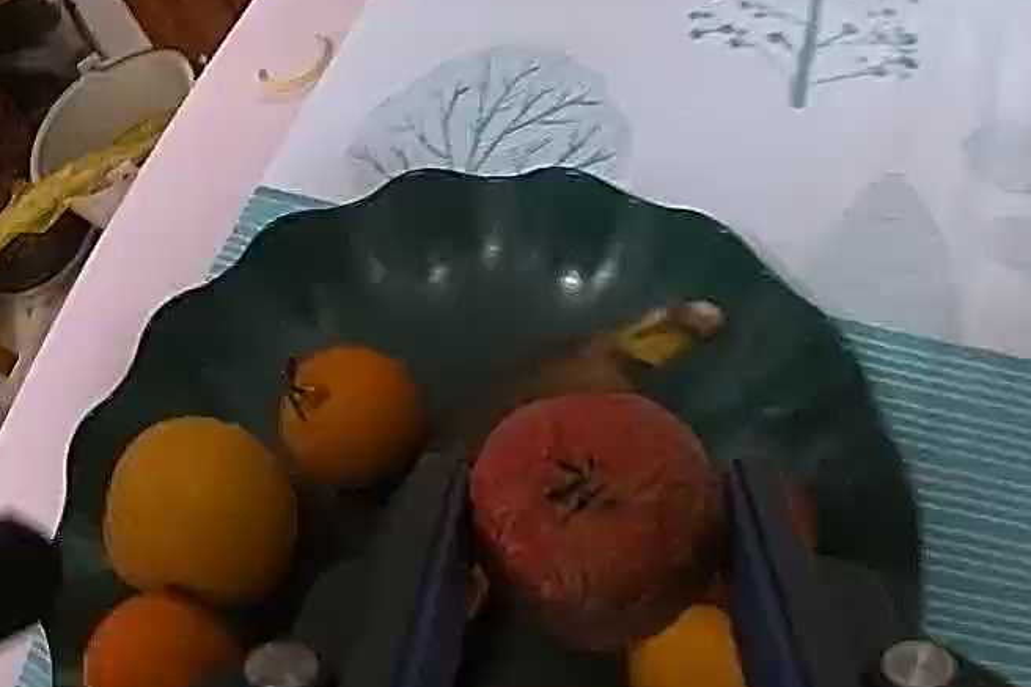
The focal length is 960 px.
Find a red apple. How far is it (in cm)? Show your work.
Pixel: (599, 516)
Edge pixels: (511, 412), (689, 599)
Apparent size = √((689 - 511)² + (599 - 412)²) = 258 px
Physical size ≈ 3.1 cm
Depth = focal length · physical size / apparent size = 960 · 3.1 / 258 = 11.5 cm
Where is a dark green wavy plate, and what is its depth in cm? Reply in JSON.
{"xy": [432, 235], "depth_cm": 28.7}
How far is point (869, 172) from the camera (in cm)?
30.0
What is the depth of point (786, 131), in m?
0.313
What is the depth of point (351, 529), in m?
0.252
